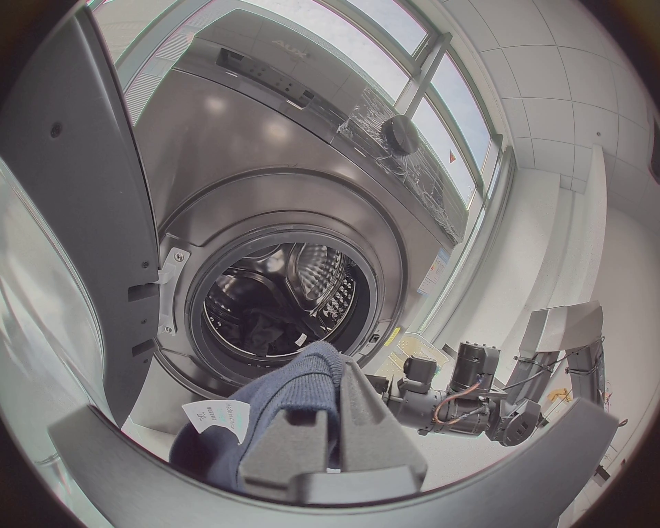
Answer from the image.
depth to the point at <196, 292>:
19.0 cm.
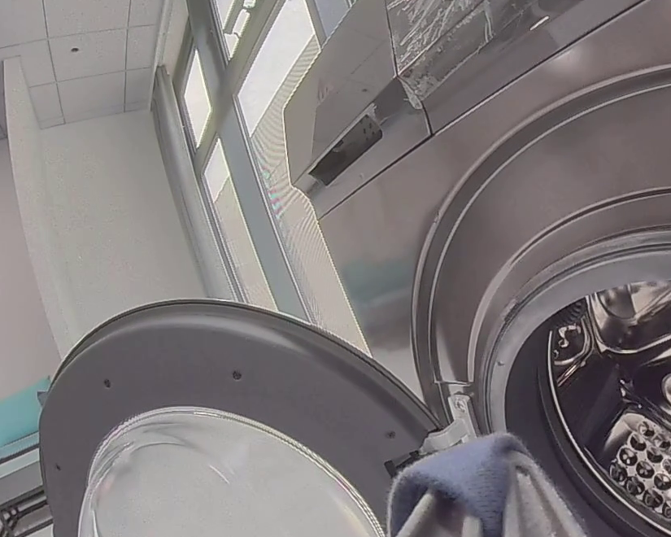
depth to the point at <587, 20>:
12.9 cm.
